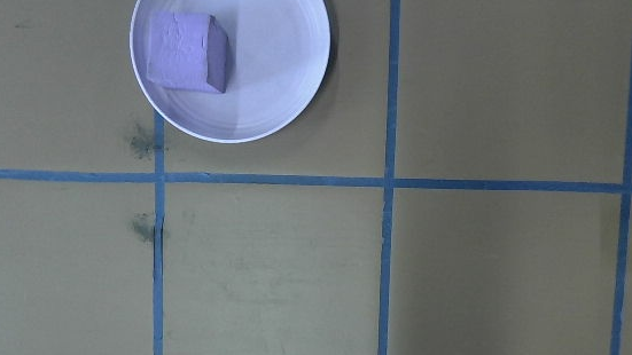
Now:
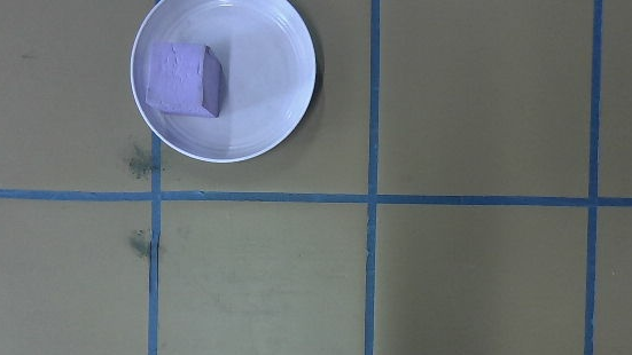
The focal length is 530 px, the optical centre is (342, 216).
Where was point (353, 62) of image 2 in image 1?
[371, 33]
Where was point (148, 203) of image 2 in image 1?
[151, 185]
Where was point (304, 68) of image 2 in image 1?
[317, 39]
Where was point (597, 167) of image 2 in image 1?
out of view
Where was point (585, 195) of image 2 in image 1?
[619, 180]
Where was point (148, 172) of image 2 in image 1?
[151, 152]
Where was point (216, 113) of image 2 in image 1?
[222, 89]
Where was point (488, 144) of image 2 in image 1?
[515, 125]
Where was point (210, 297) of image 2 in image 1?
[217, 284]
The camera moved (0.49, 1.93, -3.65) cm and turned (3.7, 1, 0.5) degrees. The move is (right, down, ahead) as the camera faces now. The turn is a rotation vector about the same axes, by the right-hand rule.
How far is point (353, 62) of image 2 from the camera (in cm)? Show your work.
Same point in image 1: (371, 33)
Lens distortion: small
With the camera's turn undone = (371, 33) rotated by (-3.7, -1, -0.5) degrees = (360, 70)
Shift in y = 70 - 62 = 8 px, too small to triangulate
Depth by eye ≈ 58.6 cm
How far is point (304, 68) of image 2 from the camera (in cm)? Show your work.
Same point in image 1: (317, 39)
Lens distortion: small
With the camera's turn undone = (317, 39) rotated by (-3.7, -1, -0.5) degrees = (307, 76)
Shift in y = 76 - 68 = 8 px, too small to triangulate
Depth by eye ≈ 57.6 cm
